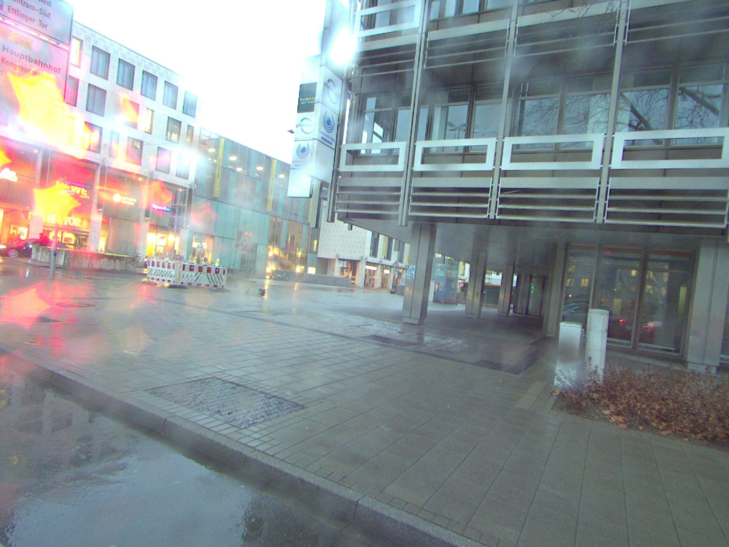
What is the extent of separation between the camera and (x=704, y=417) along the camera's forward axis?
205 inches

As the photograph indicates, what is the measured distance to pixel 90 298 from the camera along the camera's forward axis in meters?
11.9

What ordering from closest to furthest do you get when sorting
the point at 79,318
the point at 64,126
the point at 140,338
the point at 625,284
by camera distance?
the point at 140,338 → the point at 79,318 → the point at 64,126 → the point at 625,284

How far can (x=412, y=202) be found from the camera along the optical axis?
12894 mm

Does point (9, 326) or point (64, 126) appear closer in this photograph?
point (9, 326)

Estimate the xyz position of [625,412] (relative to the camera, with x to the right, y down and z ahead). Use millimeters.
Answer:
(3433, 1757, 5901)

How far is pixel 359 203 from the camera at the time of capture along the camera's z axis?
13.6m

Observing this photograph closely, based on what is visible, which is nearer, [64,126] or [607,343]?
[607,343]

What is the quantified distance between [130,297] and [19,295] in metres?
2.77

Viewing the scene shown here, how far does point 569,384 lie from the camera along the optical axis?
24.2ft

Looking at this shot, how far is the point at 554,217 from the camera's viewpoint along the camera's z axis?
12.0 metres

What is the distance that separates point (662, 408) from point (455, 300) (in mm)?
40015

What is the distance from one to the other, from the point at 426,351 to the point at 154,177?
48.1 metres

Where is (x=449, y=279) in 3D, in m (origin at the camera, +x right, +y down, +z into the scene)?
(8.17, 0.60, 43.52)

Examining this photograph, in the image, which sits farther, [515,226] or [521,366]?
[515,226]

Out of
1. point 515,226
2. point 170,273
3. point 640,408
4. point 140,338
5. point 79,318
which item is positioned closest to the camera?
point 640,408

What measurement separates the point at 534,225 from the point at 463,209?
2.03 metres

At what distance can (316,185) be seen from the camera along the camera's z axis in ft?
53.6

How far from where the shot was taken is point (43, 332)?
23.0 feet

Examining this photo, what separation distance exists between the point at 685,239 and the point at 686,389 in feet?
24.3

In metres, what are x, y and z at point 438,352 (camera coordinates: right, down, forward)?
(1.59, 1.64, 9.65)

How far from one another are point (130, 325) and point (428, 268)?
341 inches

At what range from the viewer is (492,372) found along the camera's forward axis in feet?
26.4
